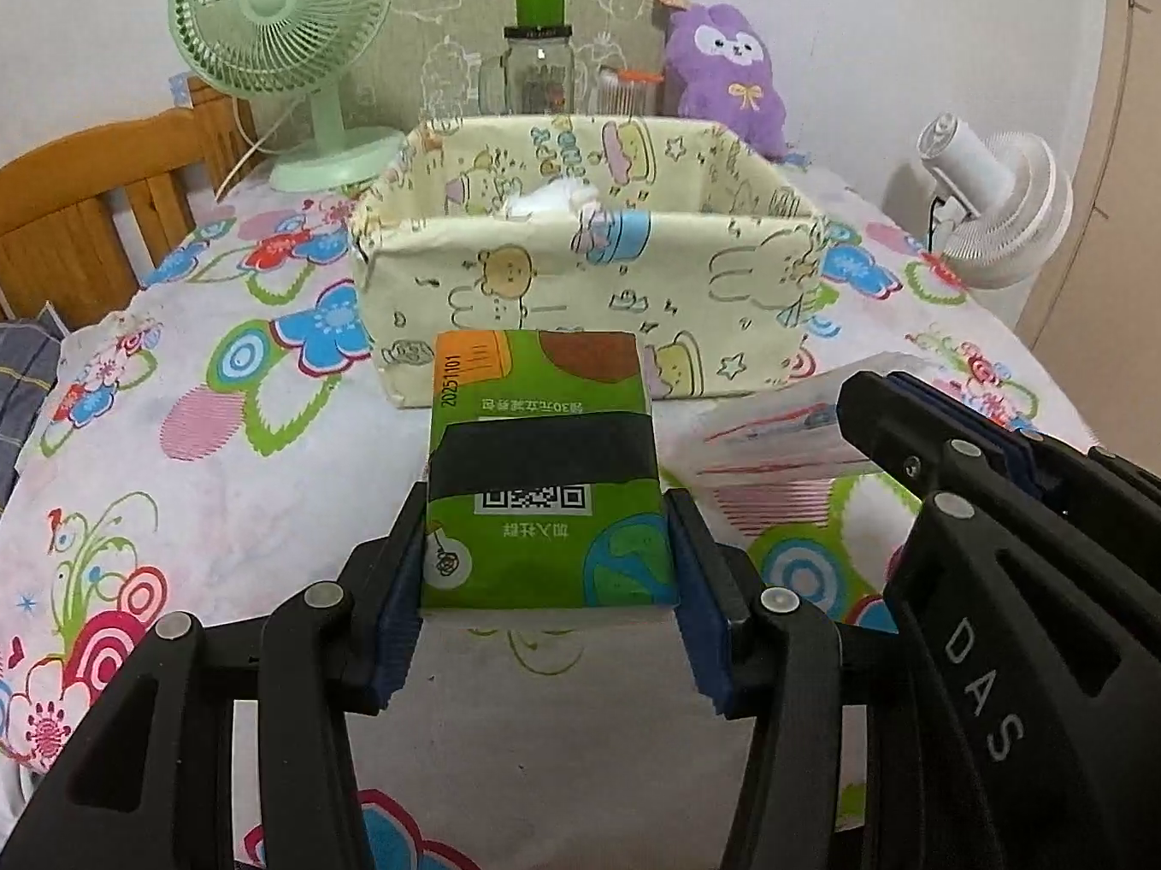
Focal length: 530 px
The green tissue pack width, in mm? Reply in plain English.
A grasp on the green tissue pack requires a jaw opening of about 49 mm.
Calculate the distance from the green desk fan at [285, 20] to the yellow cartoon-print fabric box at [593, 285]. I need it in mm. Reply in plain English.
The distance separating the green desk fan and the yellow cartoon-print fabric box is roughly 379 mm.
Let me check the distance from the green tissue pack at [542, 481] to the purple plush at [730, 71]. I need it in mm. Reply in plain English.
The estimated distance from the purple plush to the green tissue pack is 579 mm.
